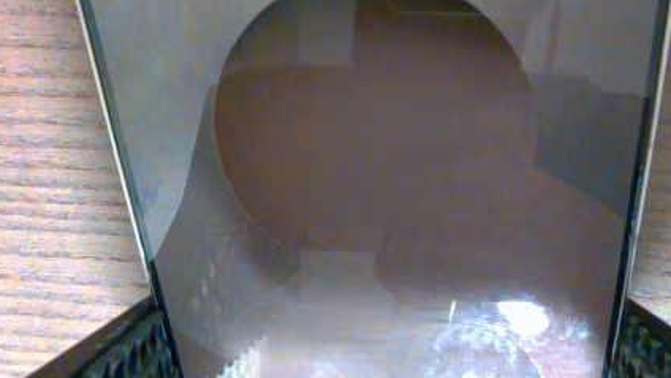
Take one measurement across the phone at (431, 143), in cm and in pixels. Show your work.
Physical size: about 8.5 cm
Edge pixels: (113, 143), (651, 143)
Size in the image = 651 - 113 = 538 px
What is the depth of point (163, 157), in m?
0.081
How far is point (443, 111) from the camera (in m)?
0.078
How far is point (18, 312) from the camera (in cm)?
9.9
